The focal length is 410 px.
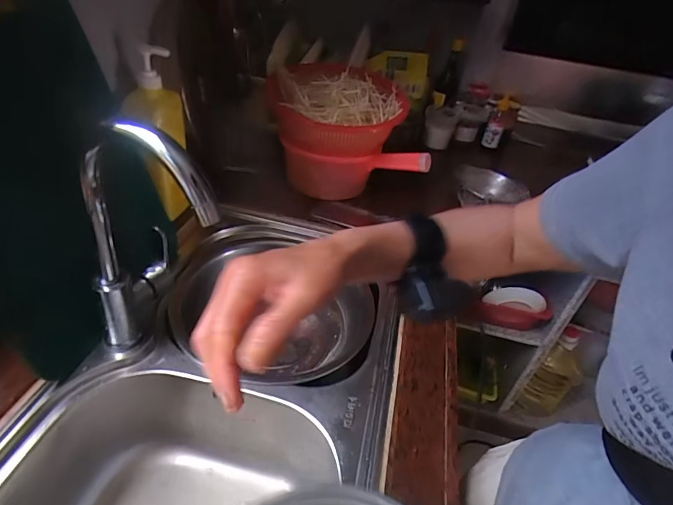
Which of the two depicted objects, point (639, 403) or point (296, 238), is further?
point (296, 238)

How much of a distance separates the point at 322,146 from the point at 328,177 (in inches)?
3.42

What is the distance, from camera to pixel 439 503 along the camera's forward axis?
423 mm

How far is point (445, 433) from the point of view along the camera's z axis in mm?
485

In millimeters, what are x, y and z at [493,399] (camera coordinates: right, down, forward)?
(513, 480, 1330)

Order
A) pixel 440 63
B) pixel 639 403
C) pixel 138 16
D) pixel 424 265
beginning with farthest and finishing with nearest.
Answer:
pixel 440 63 > pixel 138 16 > pixel 424 265 > pixel 639 403

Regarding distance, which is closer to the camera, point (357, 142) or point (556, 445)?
point (556, 445)

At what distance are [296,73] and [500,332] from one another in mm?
882

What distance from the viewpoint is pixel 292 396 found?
0.53 metres

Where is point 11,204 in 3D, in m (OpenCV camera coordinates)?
(-0.367, -0.054, 0.459)

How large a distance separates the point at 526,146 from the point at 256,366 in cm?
132.7

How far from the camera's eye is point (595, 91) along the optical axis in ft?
4.46

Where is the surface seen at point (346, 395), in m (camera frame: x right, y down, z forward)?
(0.013, 0.191, 0.545)

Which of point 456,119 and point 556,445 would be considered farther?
point 456,119

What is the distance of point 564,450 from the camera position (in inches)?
14.24

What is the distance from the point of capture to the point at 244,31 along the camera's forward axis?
1007mm

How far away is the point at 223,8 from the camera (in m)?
0.88

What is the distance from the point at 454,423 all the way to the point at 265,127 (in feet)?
2.50

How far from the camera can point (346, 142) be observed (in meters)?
0.77

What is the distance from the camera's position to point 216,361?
0.761 ft

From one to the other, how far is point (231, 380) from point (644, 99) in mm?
1678

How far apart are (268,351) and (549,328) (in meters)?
1.11

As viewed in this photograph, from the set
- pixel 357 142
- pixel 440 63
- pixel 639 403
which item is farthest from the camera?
pixel 440 63
